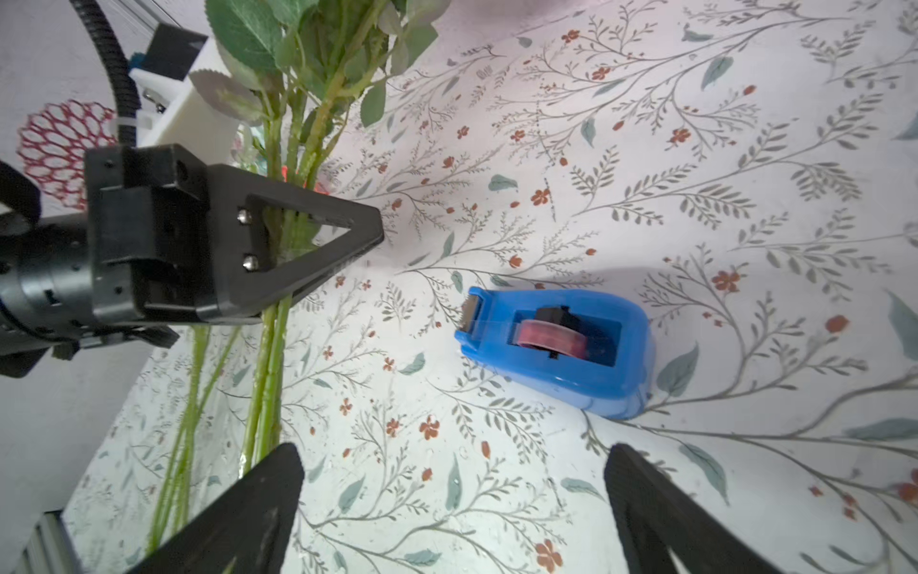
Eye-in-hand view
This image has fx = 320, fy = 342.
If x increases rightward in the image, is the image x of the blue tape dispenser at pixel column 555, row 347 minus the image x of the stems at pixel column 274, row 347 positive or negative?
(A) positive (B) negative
(A)
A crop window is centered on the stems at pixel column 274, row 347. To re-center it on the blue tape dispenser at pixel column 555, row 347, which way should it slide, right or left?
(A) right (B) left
(A)
